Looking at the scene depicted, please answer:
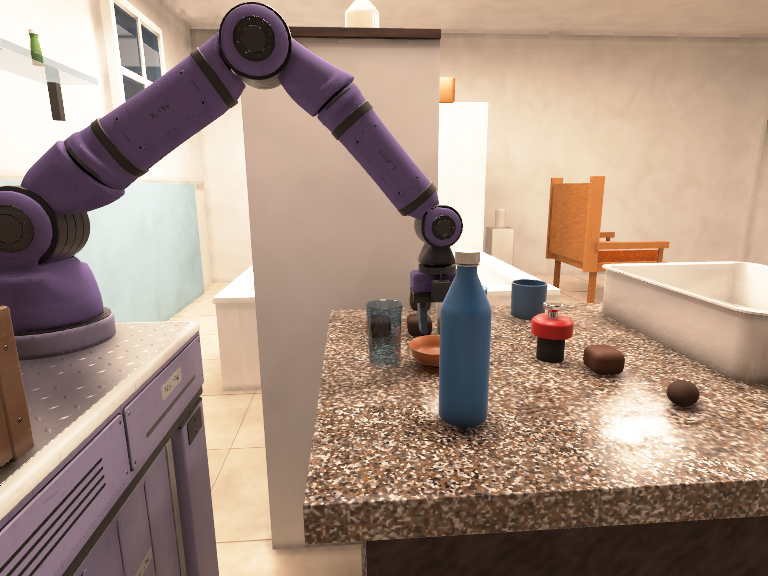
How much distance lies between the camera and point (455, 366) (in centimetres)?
64.3

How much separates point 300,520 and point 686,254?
6.703 metres

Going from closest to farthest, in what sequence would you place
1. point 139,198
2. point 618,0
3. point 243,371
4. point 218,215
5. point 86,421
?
point 86,421, point 243,371, point 139,198, point 618,0, point 218,215

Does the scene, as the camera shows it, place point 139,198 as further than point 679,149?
No

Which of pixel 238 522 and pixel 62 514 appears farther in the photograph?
pixel 238 522

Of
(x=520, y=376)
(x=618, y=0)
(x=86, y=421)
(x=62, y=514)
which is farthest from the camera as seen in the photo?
(x=618, y=0)

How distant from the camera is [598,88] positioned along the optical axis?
5842 mm

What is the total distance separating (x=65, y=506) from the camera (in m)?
0.476

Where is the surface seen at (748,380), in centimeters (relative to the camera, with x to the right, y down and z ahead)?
(62.5, 15.9, 79.4)

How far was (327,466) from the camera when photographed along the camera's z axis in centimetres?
57.3

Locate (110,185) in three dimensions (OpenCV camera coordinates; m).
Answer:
(-0.433, -0.162, 0.734)

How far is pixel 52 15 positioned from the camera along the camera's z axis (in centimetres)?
284.7

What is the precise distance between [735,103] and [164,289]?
7.220 meters

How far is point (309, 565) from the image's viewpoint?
151.3 centimetres

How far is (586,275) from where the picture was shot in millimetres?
6290

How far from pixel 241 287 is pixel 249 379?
58.2 cm

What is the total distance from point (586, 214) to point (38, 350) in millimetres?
4423

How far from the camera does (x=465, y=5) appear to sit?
15.507 feet

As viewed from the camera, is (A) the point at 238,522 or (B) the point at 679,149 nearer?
(A) the point at 238,522

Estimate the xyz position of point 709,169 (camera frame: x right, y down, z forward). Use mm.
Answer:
(4336, -1579, 6173)

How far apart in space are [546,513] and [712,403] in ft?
1.296

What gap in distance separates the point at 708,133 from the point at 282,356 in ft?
22.564

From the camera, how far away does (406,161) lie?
2.576 ft
